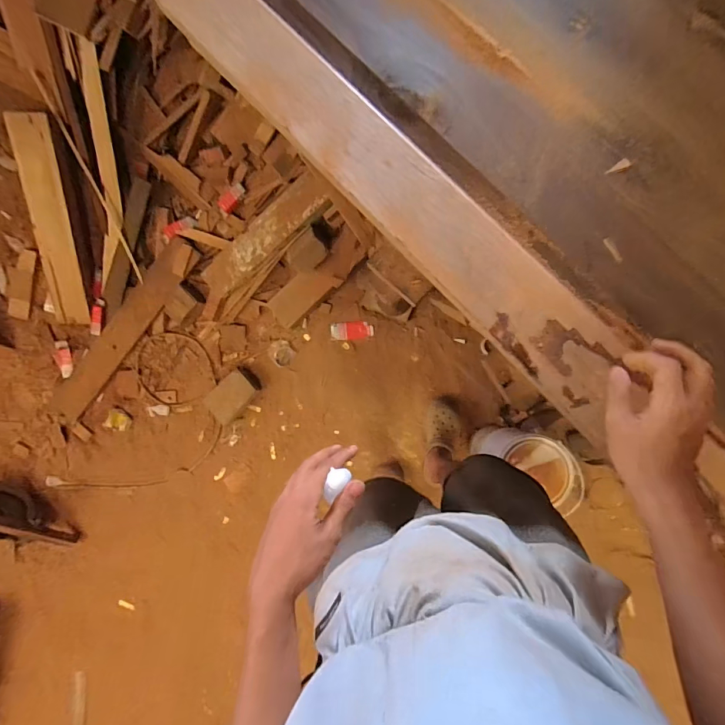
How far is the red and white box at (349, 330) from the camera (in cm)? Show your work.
Endpoints: (330, 333), (373, 329)
Actual size ≈ 15.0 cm
Size in the image = √((373 − 330)² + (333 − 329)²) = 43 px
Focal length ≈ 410 px
Depth = focal length × actual size ÷ size in the image = 410 × 15.0 ÷ 43 = 143.0 cm
